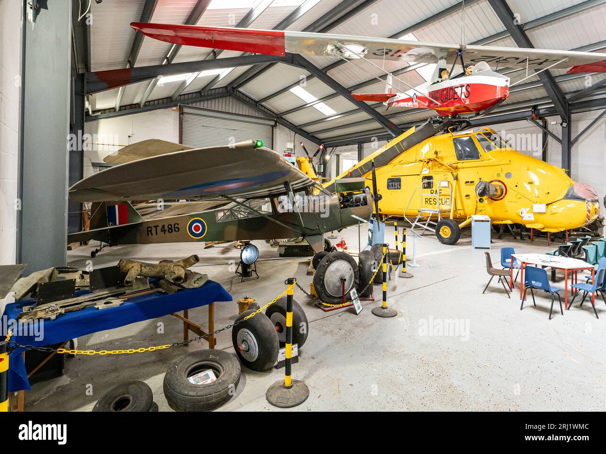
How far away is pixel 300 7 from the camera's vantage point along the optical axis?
9.49 m

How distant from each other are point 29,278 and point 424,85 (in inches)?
370

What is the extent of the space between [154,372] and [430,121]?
10.2 meters

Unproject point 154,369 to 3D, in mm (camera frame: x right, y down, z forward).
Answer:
(-1450, 1398, 2812)

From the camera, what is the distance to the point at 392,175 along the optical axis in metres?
11.8

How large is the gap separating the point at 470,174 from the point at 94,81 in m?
12.4

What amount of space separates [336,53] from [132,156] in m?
4.61

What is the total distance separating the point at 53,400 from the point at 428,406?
3.03 metres

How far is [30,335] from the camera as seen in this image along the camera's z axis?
2.05 metres

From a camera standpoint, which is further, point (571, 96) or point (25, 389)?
point (571, 96)

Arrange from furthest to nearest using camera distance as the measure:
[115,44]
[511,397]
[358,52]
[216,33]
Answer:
[115,44] → [358,52] → [216,33] → [511,397]

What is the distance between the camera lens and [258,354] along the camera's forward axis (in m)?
2.69

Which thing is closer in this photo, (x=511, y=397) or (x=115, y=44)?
(x=511, y=397)

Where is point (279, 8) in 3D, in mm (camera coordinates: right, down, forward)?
(-750, -6930, 9098)

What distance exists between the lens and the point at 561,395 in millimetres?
2390

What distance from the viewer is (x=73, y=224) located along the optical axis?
11.4m

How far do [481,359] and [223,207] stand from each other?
5.59m

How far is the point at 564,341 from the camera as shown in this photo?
3348 millimetres

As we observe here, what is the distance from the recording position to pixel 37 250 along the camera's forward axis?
9.99 feet

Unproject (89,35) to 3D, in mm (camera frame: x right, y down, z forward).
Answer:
(-5427, -4867, 7306)

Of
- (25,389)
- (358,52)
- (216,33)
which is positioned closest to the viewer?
(25,389)

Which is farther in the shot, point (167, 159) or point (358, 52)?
point (358, 52)

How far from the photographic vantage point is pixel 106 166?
13081 millimetres
